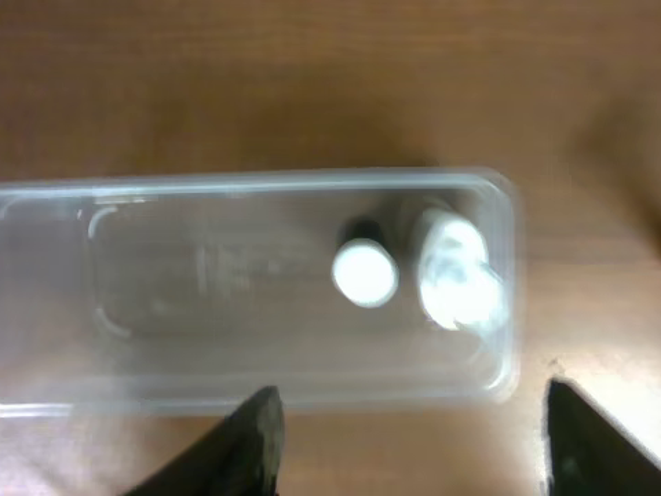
The container at (154, 303) lies ahead of the gripper tips, along the gripper axis, by 22.8 cm.
The gripper's remaining advance to be level with the white cap at (365, 269) is 13.8 cm.
Relative to my fingers, the white cap at (365, 269) is on my left.
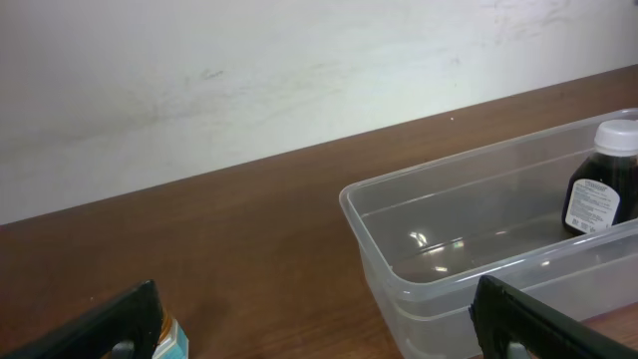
The white cap lies ahead of the gripper tips, along the gripper axis, by 17.8 cm.
The gripper's remaining advance to be level with the box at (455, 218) is 21.1 cm.
Relative to my fingers, the white cap is on my right.
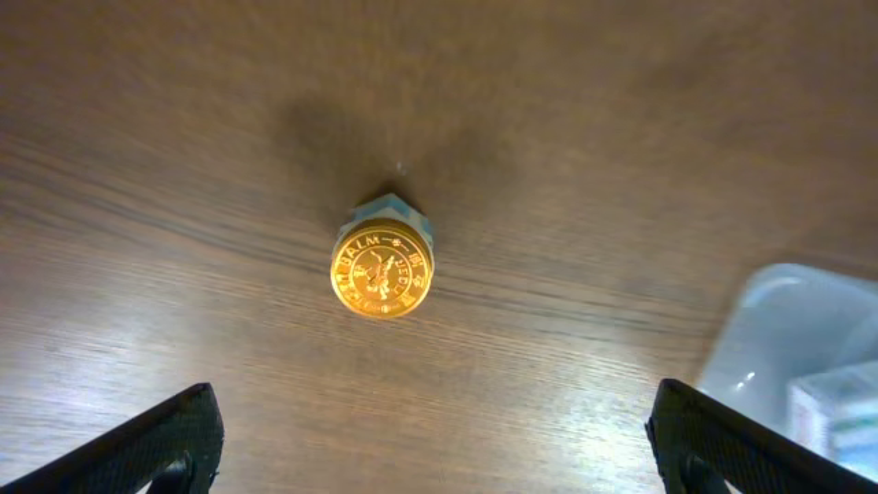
The gold-lidded jar lies ahead of the gripper tips, along the gripper axis, by 8.0 cm.
Relative to my fingers, the gold-lidded jar is on my left.
